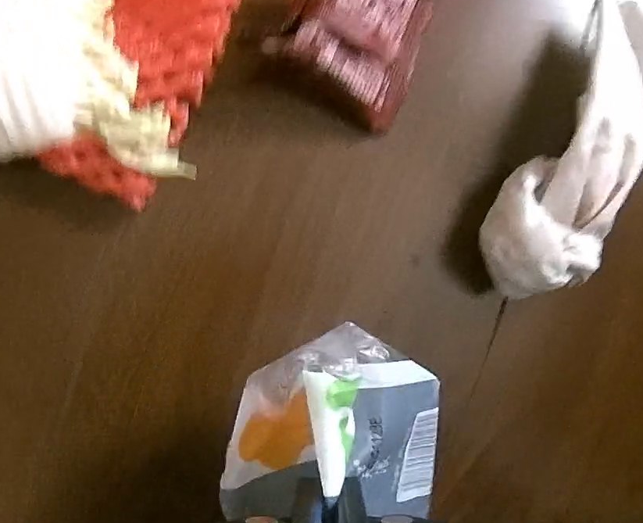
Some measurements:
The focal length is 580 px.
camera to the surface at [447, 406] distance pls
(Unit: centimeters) 22.2 cm
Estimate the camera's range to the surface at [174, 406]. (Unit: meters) 0.202 m
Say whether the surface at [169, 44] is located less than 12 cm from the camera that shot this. No
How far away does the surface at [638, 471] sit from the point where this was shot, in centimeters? 24.0 cm
